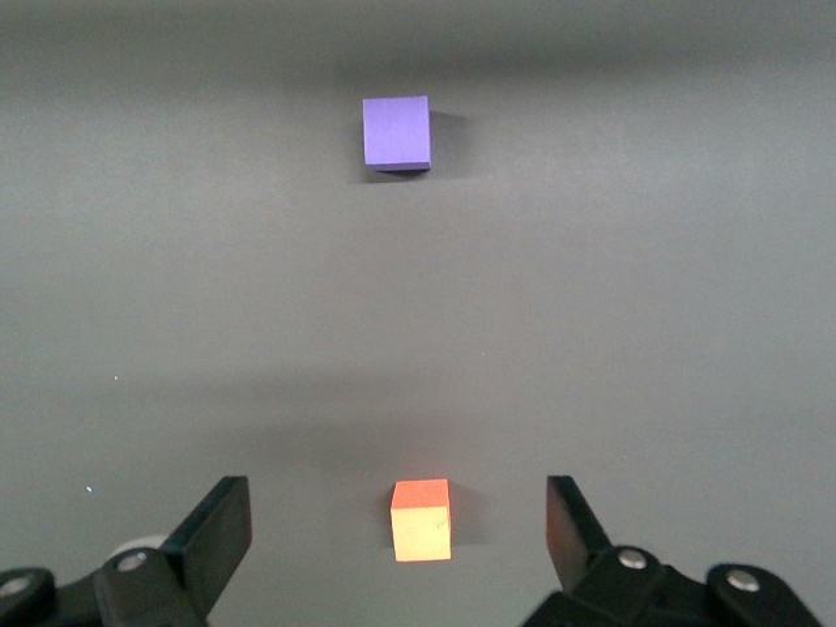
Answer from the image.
### Could you tell me how far apart the purple block near (396,123) and the orange block near (419,502) really are? Round it. Tell me briefly.
About 0.40 m apart.

### Next: the orange block near (419,502) or the purple block near (396,123), which is closer to the camera? Tell me briefly.
Looks like the purple block.

### How wide is the orange block near (419,502), so I know how far to open the claw? Round it. Tell me briefly.
Something like 0.06 m.

